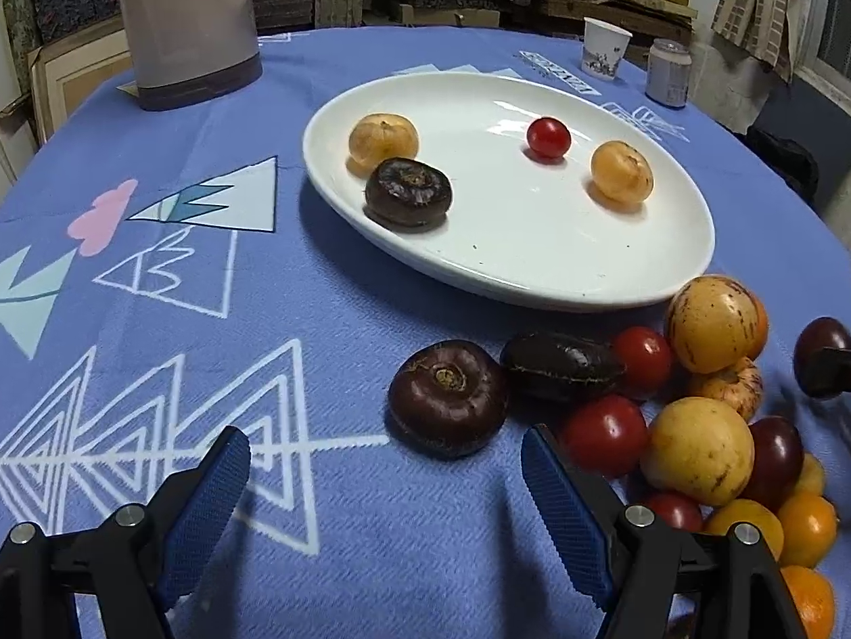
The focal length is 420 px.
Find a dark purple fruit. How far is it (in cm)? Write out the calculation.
Location: (448, 397)
Edges: (409, 359), (490, 439)
Span in pixels = sqrt((490 - 409)^2 + (439 - 359)^2) = 114 px
Actual span: about 4.0 cm
Depth = focal length * actual span / span in pixels = 420 * 4.0 / 114 = 14.7 cm
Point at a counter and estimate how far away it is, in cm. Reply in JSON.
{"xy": [385, 617], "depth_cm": 10.5}
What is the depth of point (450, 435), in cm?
13.1
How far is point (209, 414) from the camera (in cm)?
15.0
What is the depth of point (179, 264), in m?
0.205
